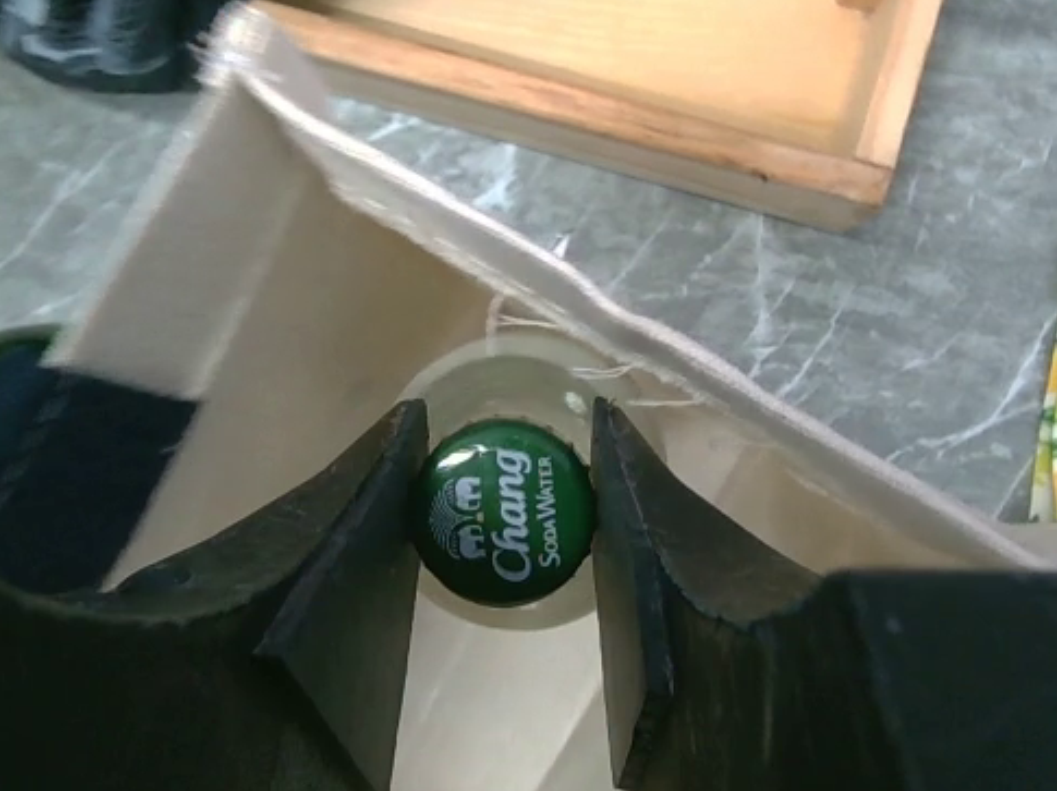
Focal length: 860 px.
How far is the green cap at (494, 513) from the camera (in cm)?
9.4
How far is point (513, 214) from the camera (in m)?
0.379
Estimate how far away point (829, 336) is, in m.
0.364
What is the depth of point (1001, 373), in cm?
35.8
